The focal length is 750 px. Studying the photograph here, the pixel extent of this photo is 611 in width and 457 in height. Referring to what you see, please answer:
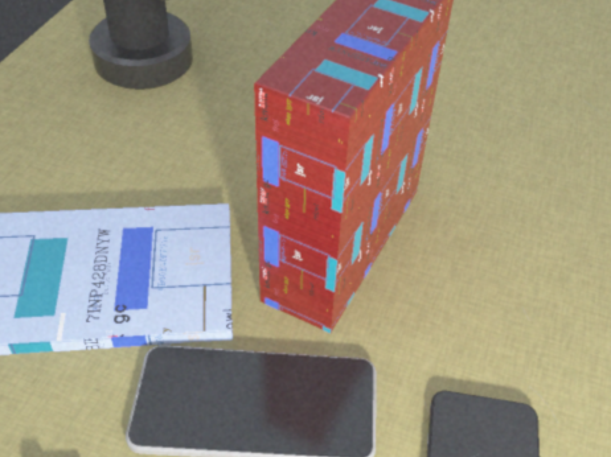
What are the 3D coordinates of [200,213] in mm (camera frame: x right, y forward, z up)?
(-85, 616, 12)

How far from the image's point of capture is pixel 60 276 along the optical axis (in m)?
0.571

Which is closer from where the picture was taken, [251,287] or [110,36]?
[251,287]

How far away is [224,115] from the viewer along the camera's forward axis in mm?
716

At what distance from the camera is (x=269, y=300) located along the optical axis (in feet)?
1.855

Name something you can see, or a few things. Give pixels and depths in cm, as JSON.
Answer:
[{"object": "phone", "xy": [254, 406], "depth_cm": 50.7}, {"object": "book", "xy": [103, 280], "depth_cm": 56.9}, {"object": "box", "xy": [345, 136], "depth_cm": 41.3}]

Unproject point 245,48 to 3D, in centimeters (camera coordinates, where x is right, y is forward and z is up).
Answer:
(-6.3, 79.0, 18.9)

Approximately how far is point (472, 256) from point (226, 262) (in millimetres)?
197

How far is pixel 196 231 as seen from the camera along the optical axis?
1.979 ft

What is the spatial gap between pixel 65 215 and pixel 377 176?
0.861 feet

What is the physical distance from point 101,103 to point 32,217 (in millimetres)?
159

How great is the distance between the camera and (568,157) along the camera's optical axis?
2.266ft

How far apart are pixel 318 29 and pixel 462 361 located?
25.6 cm

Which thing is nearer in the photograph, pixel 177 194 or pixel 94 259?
pixel 94 259

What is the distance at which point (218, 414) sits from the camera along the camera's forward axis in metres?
0.503

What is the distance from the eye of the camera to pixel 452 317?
568mm

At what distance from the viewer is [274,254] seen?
20.54 inches
